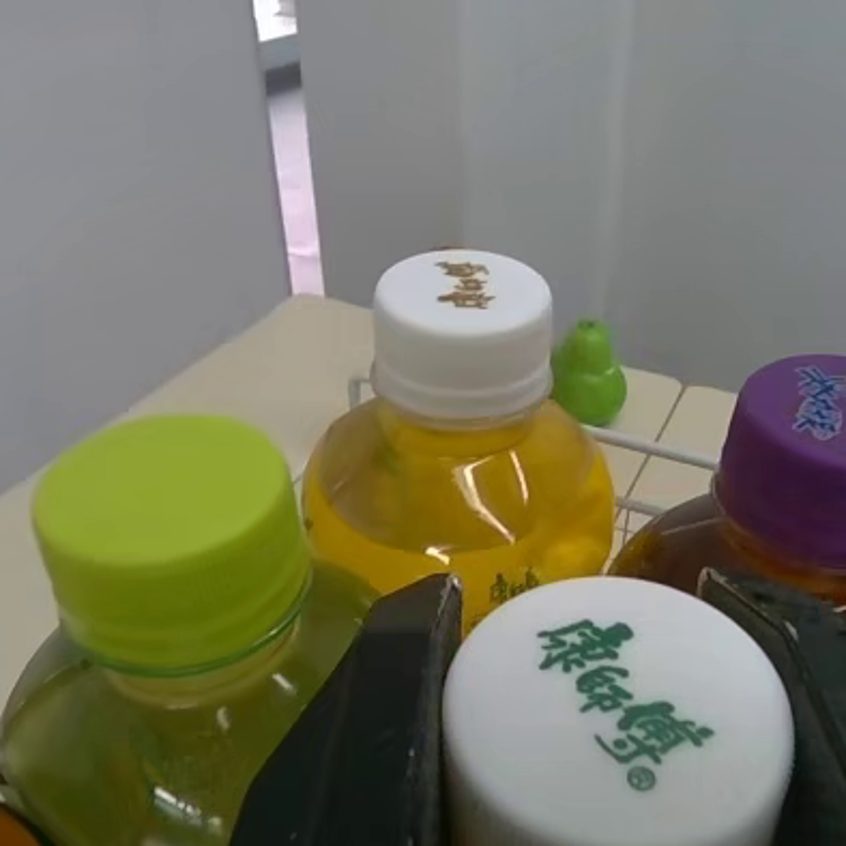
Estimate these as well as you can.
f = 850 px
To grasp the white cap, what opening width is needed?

Close to 30 millimeters.

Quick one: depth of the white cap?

Roughly 138 millimeters.

